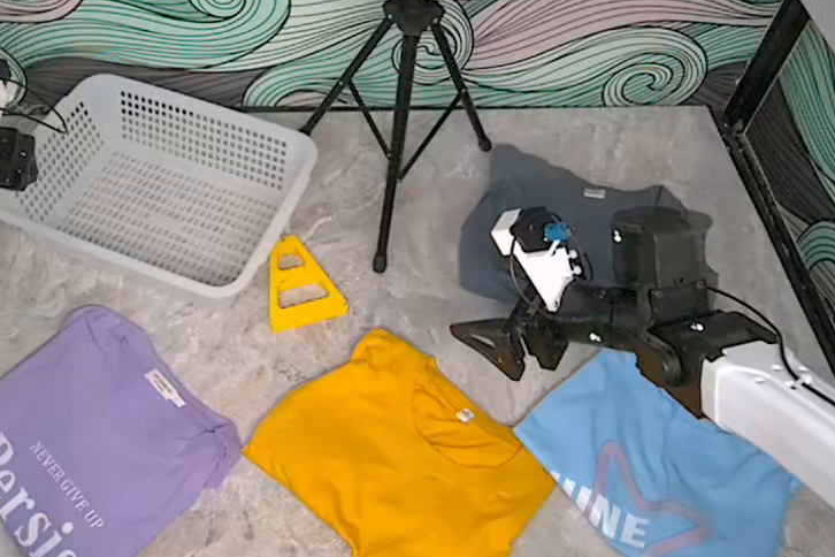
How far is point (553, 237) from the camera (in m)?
0.730
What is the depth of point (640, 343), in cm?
66.3
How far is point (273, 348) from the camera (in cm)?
99.3
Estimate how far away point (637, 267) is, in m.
0.698
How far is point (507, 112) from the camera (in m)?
1.265
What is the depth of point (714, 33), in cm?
118.1
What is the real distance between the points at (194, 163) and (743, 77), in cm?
81.5
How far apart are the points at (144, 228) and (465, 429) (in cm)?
47.4
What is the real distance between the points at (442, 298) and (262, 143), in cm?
30.3
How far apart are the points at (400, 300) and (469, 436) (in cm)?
19.2
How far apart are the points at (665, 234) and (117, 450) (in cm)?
59.0
